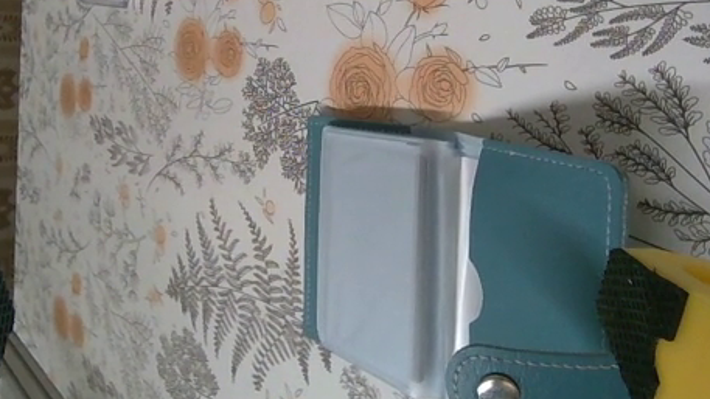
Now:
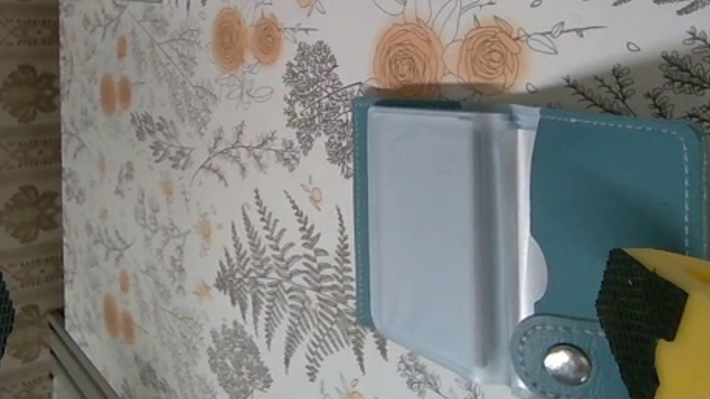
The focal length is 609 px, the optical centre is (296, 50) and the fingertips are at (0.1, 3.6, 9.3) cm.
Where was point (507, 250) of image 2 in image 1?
[446, 274]
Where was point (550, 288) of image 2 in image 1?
[484, 311]
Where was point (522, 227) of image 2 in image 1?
[462, 251]
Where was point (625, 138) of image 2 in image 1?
[557, 174]
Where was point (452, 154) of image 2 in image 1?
[400, 177]
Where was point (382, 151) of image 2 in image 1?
[335, 170]
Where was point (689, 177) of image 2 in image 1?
[611, 215]
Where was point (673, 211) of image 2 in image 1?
[596, 245]
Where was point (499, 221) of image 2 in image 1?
[440, 245]
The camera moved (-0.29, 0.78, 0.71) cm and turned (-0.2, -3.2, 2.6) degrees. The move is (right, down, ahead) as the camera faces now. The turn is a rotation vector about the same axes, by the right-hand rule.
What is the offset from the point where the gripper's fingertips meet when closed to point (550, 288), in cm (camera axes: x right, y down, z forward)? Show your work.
In image 1: (484, 311)
Lens distortion: small, but there's too little parallax to triangulate reliably
Estimated depth ≈ 18.9 cm
Right of the camera ≈ 8.0 cm
Down from the camera ≈ 7.5 cm
Offset = (right, down, depth) - fingertips = (8.0, 7.5, 18.9) - (0.1, 3.6, 9.3) = (7.9, 3.9, 9.6) cm
Would the fingertips close on that exact spot? no
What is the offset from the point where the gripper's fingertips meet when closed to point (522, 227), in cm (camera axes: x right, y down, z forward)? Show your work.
In image 1: (462, 251)
Lens distortion: small
Without the rotation = (462, 251) rotated by (0.2, 3.2, -2.6) degrees = (508, 243)
Disparity in y = 243 - 227 = 16 px
Pixels from centre = 243 - 50 = 193 px
Depth = (focal length × move down - pixels from centre × move ahead) / disparity = (609 × 0.78 - 193 × 0.71) / 16 = (475.02 - 137.03) / 16 = 337.99 / 16 = 21.1 cm
Right of the camera = (x - centre x) × depth / focal length = (522 - 296) × 21.1 / 609 = 7.8 cm
Down from the camera = (y - centre y) × depth / focal length = (227 - 50) × 21.1 / 609 = 6.1 cm
Offset = (right, down, depth) - fingertips = (7.8, 6.1, 21.1) - (0.1, 3.6, 9.3) = (7.7, 2.5, 11.8) cm
Would the fingertips close on that exact spot? no
